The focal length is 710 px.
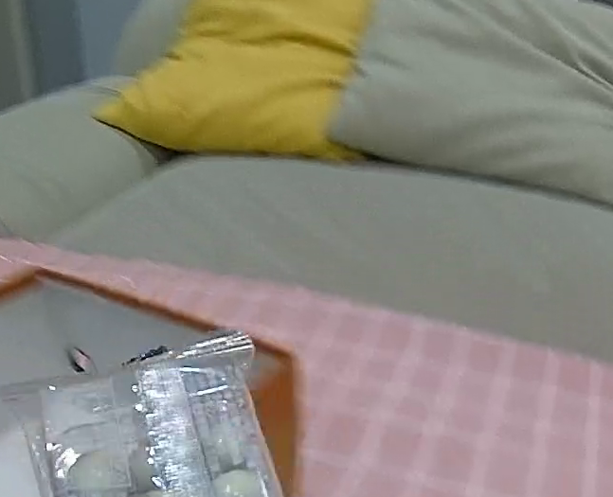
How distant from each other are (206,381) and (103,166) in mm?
890

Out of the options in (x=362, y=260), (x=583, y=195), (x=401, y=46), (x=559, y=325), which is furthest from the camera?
(x=401, y=46)

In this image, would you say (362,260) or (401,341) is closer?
(401,341)

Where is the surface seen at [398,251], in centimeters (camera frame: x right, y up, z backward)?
(9.6, -0.1, -74.0)

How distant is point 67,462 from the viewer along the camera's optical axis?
0.14 meters

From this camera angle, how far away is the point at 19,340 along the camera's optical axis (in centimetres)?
45.1

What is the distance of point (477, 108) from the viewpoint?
3.056 ft

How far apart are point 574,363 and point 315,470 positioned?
0.25 metres

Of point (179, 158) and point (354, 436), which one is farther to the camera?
point (179, 158)

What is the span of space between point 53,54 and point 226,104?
6.914 feet

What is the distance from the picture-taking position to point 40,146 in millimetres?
970

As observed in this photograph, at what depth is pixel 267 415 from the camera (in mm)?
343

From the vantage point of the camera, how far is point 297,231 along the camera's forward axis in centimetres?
78.6

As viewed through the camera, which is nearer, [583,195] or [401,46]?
[583,195]

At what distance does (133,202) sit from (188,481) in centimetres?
80.6

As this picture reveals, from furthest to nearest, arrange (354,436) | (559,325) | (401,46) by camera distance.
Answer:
1. (401,46)
2. (559,325)
3. (354,436)

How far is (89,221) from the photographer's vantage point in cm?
88.2

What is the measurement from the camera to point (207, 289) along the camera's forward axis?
66.7cm

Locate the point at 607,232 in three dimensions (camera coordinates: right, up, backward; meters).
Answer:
(0.369, 0.033, -0.818)

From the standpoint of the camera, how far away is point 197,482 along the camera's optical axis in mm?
143

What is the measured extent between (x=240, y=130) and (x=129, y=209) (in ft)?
0.74

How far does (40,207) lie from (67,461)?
2.606 ft

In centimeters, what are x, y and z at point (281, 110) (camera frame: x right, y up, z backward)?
(-3.1, 20.0, -101.1)
